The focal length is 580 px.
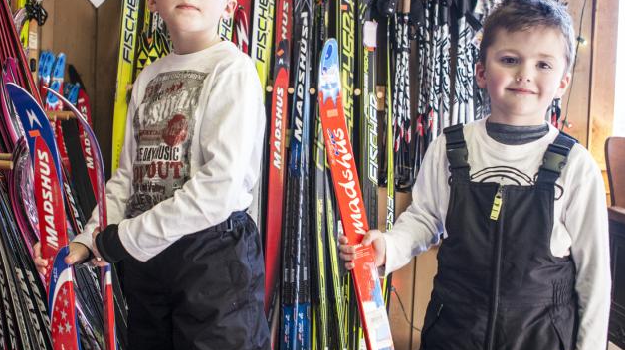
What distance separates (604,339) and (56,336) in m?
1.21

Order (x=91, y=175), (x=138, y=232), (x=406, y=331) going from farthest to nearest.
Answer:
(x=406, y=331)
(x=91, y=175)
(x=138, y=232)

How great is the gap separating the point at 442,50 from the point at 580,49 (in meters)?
0.67

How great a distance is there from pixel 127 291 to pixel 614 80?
7.54 ft

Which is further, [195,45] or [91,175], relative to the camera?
[91,175]

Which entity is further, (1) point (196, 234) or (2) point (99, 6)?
(2) point (99, 6)

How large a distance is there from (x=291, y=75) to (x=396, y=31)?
477 millimetres

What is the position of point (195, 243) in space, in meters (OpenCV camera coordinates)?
(-0.25, 0.14, 1.24)

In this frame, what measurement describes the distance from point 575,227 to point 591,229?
30mm

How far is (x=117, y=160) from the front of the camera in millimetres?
2271

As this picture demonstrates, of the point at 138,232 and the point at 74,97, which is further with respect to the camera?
the point at 74,97

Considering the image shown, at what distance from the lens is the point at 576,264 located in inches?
47.5

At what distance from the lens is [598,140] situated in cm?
264

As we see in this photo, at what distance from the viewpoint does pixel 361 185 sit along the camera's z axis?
7.62ft

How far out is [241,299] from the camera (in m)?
1.27

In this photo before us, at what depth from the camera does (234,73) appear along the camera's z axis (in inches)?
48.9

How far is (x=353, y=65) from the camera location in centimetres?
237

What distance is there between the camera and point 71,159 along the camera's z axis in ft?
7.14

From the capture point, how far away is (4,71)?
184 centimetres

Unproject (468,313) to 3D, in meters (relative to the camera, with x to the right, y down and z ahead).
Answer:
(0.32, 0.28, 1.19)

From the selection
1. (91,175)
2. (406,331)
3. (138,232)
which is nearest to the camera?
(138,232)

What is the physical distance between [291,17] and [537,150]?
1.33 metres

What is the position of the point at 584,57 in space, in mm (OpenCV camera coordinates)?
(1204, -522, 2566)
